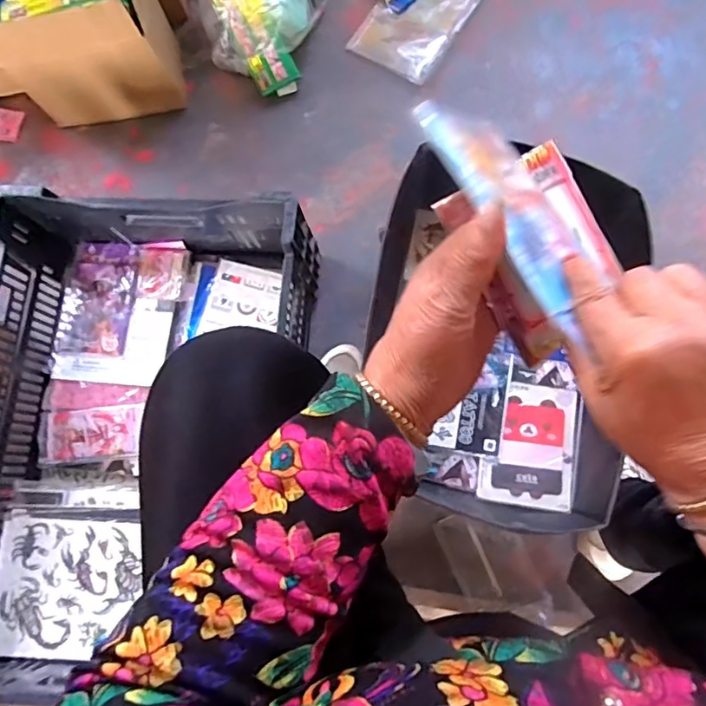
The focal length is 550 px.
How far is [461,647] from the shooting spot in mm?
306

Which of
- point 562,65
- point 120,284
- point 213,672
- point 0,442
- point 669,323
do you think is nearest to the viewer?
point 669,323

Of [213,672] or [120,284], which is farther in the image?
[120,284]

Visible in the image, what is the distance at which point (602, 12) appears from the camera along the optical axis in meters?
0.936

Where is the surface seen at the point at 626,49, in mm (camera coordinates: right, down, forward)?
(474, -524, 908)

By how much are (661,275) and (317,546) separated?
8.67 inches

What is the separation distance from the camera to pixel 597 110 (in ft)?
2.890

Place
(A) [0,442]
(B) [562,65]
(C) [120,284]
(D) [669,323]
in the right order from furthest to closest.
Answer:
(B) [562,65], (C) [120,284], (A) [0,442], (D) [669,323]

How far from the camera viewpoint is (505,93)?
0.896 metres

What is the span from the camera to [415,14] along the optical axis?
3.126ft

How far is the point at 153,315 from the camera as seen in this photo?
81.6 centimetres

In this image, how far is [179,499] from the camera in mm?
335

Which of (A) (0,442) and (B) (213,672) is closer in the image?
(B) (213,672)

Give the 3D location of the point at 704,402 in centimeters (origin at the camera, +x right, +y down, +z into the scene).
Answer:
(16.1, 2.3, 23.9)

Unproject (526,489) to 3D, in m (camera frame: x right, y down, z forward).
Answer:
(0.232, 0.182, 0.719)

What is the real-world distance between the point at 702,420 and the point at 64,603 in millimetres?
774

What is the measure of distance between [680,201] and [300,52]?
2.210 ft

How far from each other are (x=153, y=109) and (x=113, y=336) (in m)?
0.400

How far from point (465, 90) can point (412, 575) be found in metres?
0.760

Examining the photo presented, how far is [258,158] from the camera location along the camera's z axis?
93.5 centimetres

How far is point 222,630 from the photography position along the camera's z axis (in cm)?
27.0

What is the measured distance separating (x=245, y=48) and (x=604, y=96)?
60.1 cm

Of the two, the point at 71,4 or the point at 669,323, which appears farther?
the point at 71,4
